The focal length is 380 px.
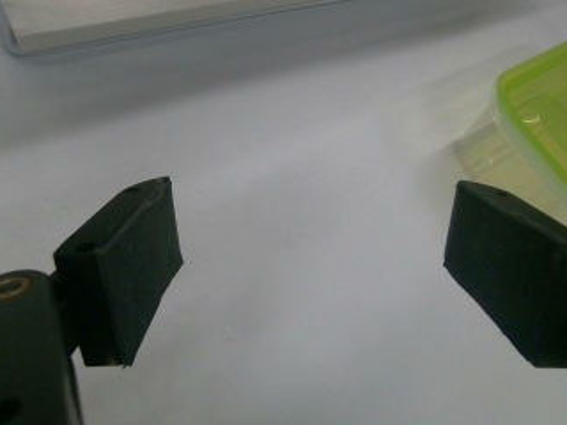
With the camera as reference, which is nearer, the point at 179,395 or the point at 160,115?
the point at 179,395

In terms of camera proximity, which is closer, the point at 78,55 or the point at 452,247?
the point at 452,247

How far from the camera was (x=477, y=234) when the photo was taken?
95mm

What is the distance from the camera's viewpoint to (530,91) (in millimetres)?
196

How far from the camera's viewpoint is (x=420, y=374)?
6.70 inches

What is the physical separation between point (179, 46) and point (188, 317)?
0.142m

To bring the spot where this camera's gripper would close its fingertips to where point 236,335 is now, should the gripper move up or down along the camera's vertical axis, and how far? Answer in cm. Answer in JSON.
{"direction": "down", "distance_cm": 4.3}

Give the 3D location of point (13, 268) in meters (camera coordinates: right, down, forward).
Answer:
(-0.100, 0.021, 0.141)

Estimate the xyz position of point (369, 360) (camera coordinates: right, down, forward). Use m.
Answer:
(0.037, 0.064, 0.166)

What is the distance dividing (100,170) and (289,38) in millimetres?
137

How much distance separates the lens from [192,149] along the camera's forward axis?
0.182 meters

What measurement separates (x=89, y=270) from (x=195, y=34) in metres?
0.178

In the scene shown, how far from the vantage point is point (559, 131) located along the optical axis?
0.191 meters

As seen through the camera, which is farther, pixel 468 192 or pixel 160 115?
pixel 160 115

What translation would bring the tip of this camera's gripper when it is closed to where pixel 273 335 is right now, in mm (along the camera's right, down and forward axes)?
(-15, 44, 46)

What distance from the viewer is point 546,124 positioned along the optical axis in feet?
0.624

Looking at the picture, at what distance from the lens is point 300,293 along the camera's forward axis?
0.170 m

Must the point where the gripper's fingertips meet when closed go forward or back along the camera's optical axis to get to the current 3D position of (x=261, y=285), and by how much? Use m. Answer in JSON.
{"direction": "forward", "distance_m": 0.053}

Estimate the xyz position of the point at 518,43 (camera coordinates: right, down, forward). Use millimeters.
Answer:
(188, -135, 303)

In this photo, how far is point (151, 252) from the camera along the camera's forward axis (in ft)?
0.296

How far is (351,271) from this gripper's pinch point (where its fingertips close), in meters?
0.075

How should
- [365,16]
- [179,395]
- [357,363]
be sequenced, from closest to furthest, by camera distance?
[179,395], [357,363], [365,16]

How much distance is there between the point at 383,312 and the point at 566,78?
165 millimetres

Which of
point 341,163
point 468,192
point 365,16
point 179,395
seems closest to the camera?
point 468,192

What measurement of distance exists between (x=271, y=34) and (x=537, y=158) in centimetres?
15.8

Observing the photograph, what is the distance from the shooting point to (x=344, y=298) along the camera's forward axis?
175 millimetres

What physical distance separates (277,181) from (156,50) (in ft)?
0.308
